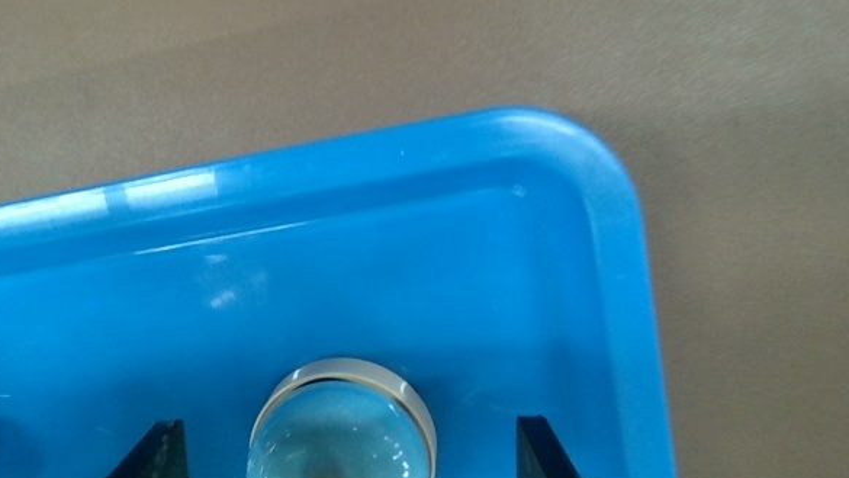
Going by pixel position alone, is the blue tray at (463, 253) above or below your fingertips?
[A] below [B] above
B
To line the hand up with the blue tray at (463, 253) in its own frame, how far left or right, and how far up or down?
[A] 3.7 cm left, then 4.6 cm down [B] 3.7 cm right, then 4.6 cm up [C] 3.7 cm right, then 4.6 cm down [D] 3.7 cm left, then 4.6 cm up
B
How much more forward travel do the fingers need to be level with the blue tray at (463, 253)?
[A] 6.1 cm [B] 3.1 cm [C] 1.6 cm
B
